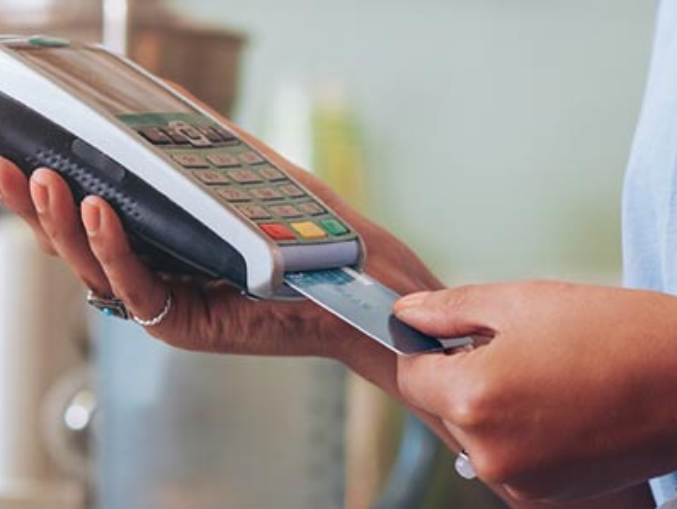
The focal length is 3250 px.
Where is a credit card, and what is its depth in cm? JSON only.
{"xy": [364, 308], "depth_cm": 102.4}
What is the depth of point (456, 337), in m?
1.008
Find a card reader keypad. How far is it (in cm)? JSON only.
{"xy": [240, 177], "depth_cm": 107.9}
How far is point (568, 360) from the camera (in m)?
0.980
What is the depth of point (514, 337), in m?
0.987
